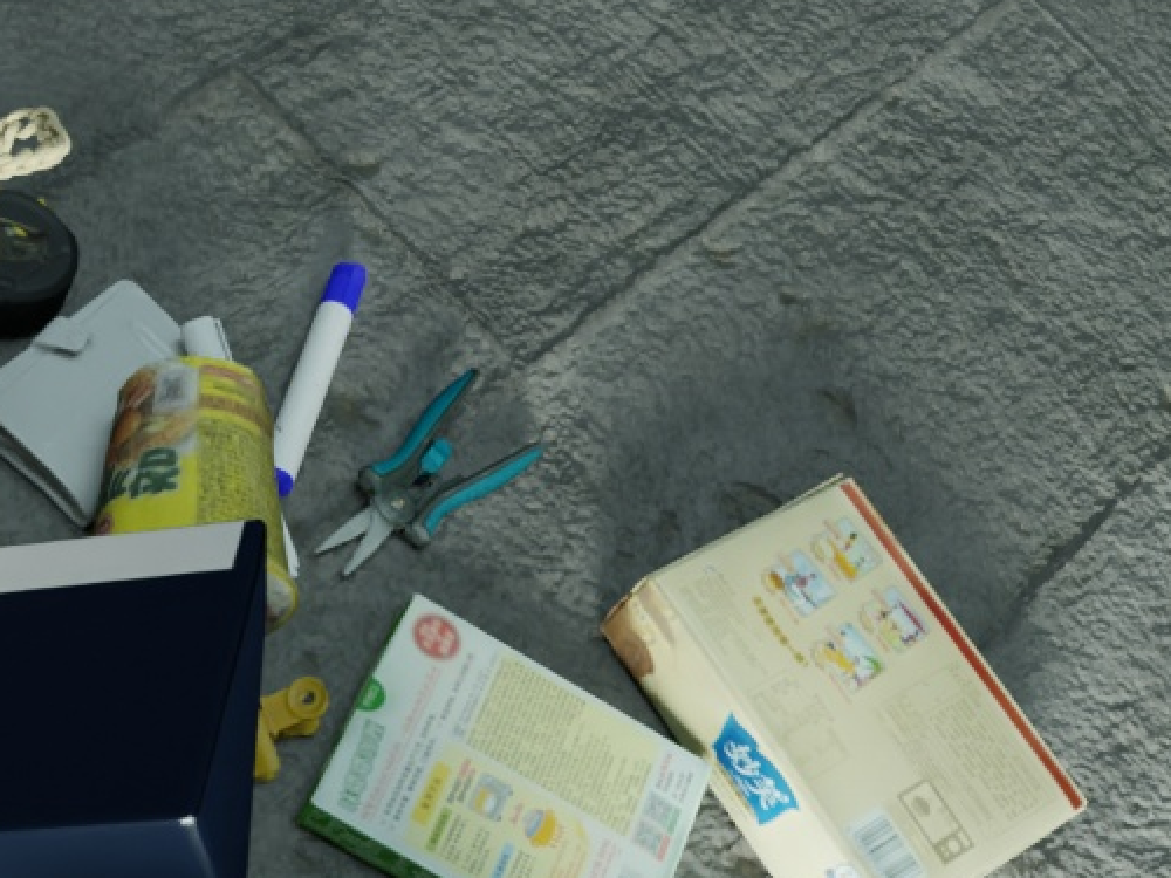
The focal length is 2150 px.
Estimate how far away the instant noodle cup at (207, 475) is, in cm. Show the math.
Edges: (146, 366), (276, 627)
True size parallel to the image plane ≈ 13.0 cm
Apparent size = √((276 - 146)² + (627 - 366)²) = 292 px
Depth = focal length · true size / apparent size = 2150 · 13.0 / 292 = 95.7 cm
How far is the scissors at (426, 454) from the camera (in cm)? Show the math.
Edges: (314, 550), (542, 446)
True size parallel to the image plane ≈ 12.5 cm
Apparent size = √((542 - 314)² + (550 - 446)²) = 251 px
Depth = focal length · true size / apparent size = 2150 · 12.5 / 251 = 107.1 cm
